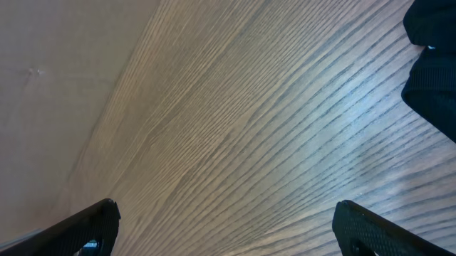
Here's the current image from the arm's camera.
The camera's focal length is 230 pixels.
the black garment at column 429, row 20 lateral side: Right
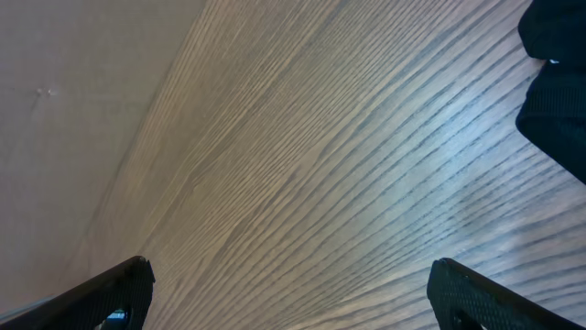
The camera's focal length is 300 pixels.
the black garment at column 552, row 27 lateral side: Right
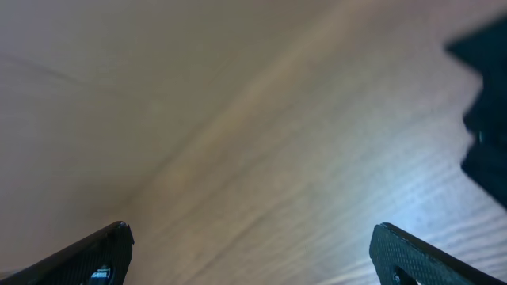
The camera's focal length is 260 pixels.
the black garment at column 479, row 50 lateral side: Right
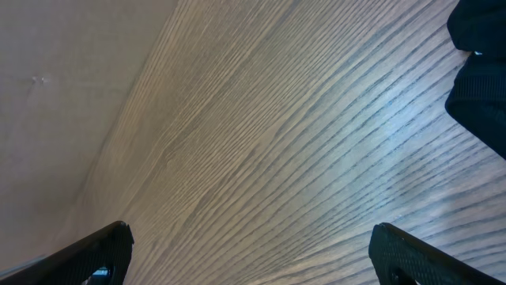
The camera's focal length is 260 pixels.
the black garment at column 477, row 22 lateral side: Right
